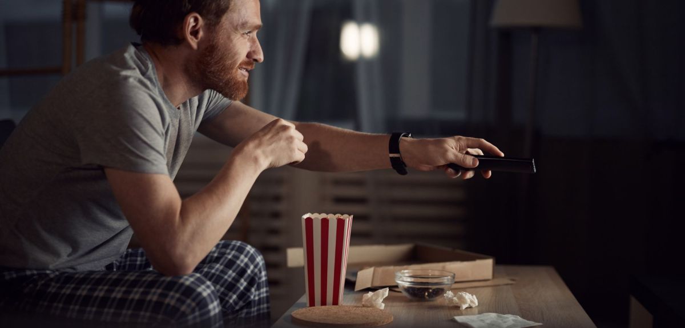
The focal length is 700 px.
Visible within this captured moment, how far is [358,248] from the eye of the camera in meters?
1.61

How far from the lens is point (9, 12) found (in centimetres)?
323

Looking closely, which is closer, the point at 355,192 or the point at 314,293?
the point at 314,293

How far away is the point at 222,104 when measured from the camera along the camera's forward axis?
1.59 m

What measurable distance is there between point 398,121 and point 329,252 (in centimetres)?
180

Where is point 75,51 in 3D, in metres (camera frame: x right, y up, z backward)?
(-1.18, 0.50, -3.10)

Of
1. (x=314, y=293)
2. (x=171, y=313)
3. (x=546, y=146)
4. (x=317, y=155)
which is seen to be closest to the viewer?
(x=171, y=313)

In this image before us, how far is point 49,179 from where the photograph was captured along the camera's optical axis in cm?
117

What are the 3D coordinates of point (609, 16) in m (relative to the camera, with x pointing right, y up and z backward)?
(1.04, 0.57, -2.72)

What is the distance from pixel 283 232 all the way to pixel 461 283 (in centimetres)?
163

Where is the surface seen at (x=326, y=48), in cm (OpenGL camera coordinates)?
(-7, 50, -302)

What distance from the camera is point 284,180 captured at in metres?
2.99

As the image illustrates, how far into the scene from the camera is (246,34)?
1.41 metres

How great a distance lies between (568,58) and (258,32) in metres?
1.28

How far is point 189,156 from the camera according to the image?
3043 millimetres

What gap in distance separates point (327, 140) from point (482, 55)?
142 centimetres

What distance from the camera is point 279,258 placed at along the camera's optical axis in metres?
2.99

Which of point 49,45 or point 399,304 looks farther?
point 49,45

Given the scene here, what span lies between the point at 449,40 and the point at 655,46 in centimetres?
79

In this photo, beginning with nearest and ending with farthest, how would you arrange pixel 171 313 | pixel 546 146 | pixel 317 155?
pixel 171 313
pixel 317 155
pixel 546 146

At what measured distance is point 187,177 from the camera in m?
3.06

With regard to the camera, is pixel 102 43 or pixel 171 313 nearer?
pixel 171 313

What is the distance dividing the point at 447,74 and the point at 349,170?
1426 mm
